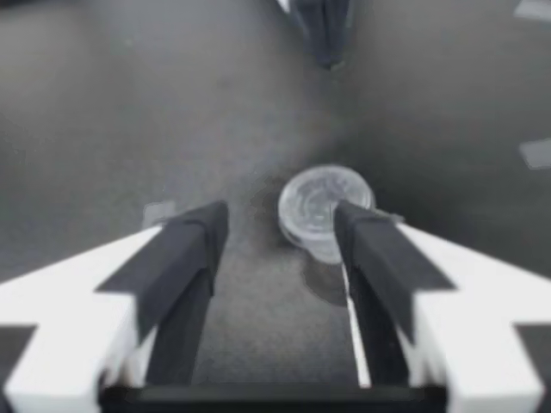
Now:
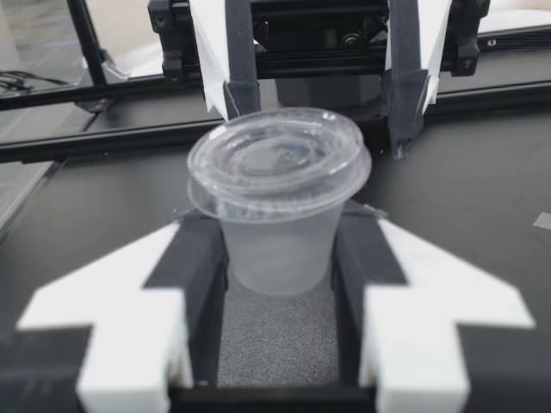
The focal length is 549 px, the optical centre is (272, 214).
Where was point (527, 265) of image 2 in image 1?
[506, 61]
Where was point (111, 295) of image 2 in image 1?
on the gripper
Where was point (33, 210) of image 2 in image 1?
out of view
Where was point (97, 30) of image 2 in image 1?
out of view
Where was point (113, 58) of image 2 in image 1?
out of view
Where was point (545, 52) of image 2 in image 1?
out of view
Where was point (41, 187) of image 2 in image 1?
out of view
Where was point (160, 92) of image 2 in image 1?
out of view
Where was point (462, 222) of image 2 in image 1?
[438, 22]
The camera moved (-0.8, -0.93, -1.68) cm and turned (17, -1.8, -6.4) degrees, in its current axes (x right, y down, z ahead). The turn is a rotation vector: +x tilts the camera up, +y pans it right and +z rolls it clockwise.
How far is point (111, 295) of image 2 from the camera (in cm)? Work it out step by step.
Same point in image 1: it moves with the camera, so can't triangulate
Estimated depth ≈ 7.1 cm
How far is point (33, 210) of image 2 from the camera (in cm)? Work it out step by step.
Same point in image 1: out of view, so can't triangulate
Estimated depth ≈ 53.3 cm
